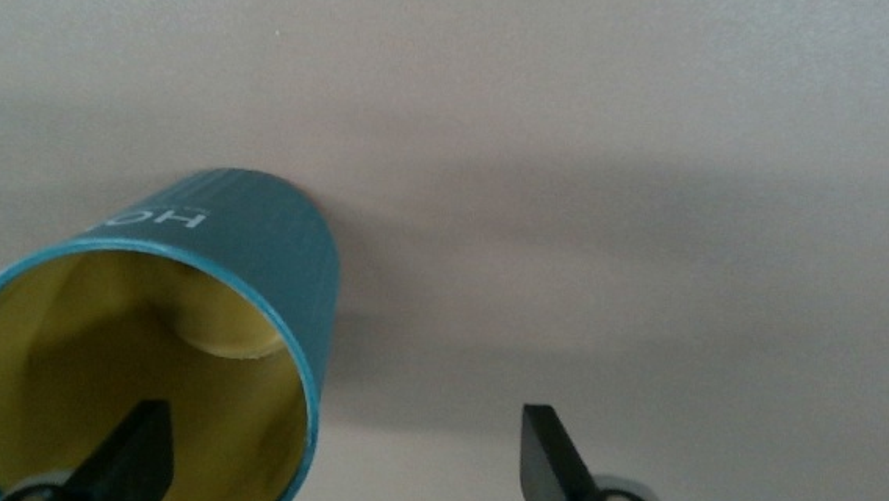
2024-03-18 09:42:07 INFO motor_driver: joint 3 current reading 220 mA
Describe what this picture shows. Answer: A cup that is blue outside and yellow inside, with white lettering, is at the left on a plain pale surface, with two dark gripper fingers at the bottom edge.
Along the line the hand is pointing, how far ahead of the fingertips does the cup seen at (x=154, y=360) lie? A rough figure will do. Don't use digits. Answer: five centimetres
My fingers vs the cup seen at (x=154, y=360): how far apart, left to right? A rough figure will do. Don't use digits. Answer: left seven centimetres
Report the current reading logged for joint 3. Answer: The logged current for joint 3 is 220 mA.
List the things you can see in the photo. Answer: cup, two gripper fingers, pale surface
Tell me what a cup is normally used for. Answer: It is normally used for holding drinks.
